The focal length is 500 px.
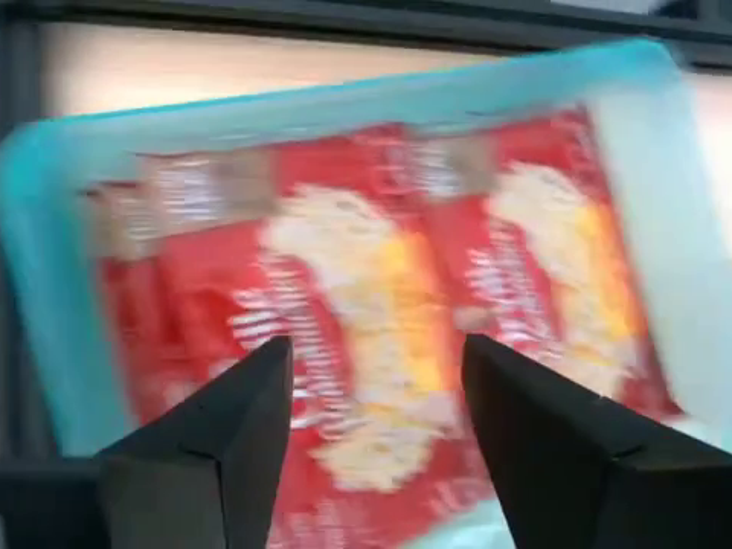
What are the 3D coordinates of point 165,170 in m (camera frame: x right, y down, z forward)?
(-0.073, -0.038, 0.176)

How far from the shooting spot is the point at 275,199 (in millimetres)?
185

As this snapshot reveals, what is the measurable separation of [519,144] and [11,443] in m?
0.23

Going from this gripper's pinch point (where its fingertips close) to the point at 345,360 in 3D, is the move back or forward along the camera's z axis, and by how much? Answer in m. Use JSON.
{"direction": "forward", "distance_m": 0.077}

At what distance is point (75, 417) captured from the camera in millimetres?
157

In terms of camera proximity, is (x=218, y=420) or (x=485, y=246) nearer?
(x=218, y=420)

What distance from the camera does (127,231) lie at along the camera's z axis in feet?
0.55

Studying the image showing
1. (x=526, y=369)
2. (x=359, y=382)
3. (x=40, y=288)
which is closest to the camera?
(x=526, y=369)

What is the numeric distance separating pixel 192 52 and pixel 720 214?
0.30 m

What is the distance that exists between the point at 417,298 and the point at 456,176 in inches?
2.18

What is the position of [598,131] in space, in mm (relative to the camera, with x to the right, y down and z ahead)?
(109, -67, 240)

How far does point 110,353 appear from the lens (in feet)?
0.55

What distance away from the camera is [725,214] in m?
0.30

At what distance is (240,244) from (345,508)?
0.343 ft

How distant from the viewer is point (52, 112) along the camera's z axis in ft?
0.62

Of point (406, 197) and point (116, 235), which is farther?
point (406, 197)

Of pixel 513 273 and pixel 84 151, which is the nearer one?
pixel 84 151

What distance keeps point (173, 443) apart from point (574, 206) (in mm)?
212

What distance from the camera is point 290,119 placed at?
0.624ft

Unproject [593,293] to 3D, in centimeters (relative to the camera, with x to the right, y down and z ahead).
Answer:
(10.2, 0.9, 22.9)

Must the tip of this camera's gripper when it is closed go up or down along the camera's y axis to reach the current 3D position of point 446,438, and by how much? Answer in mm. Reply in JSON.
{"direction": "down", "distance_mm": 45}

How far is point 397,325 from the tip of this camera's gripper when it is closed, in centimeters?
8.8

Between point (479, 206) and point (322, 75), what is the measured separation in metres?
0.09

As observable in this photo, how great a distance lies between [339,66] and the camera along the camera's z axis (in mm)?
230

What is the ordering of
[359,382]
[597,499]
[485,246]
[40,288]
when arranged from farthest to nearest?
1. [485,246]
2. [359,382]
3. [40,288]
4. [597,499]

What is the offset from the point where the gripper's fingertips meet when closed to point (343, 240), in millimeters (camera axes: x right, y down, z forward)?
(-12, -33, 83)

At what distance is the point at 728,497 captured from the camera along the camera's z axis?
45 millimetres
